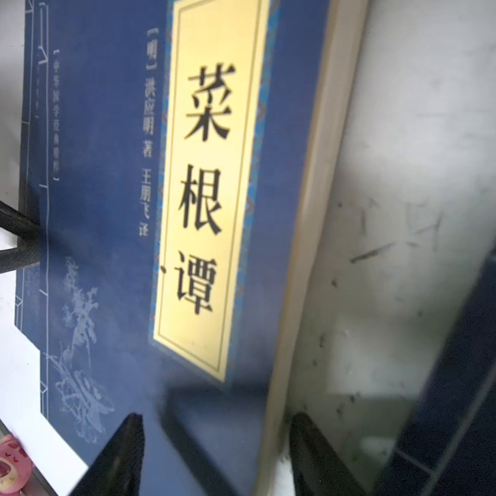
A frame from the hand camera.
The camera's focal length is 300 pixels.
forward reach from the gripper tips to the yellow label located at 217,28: 3.5 centimetres
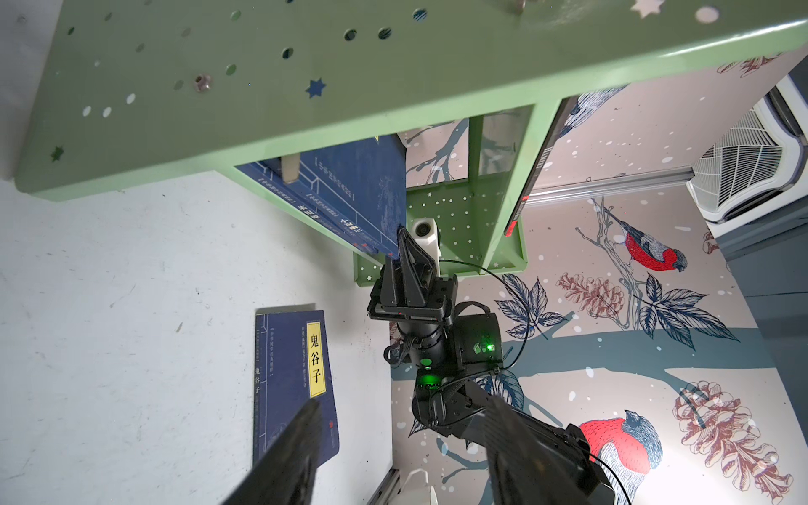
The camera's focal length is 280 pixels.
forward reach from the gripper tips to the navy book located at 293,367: 19.4 centimetres
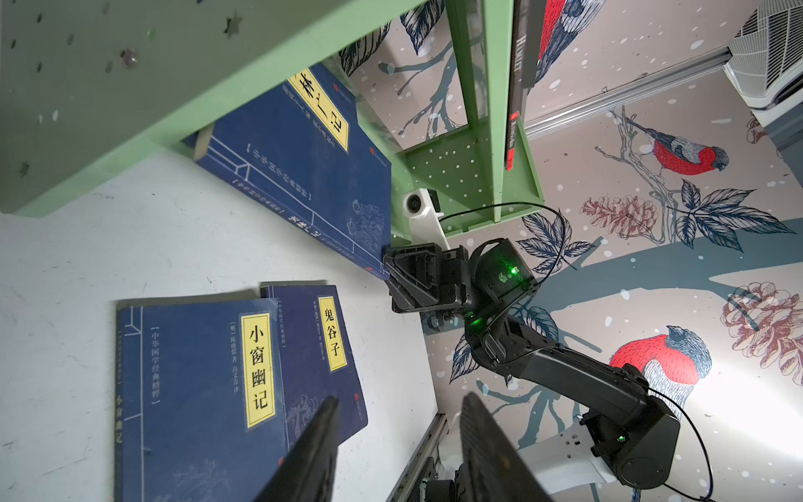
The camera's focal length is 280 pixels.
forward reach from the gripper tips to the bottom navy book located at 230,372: 11.5 centimetres
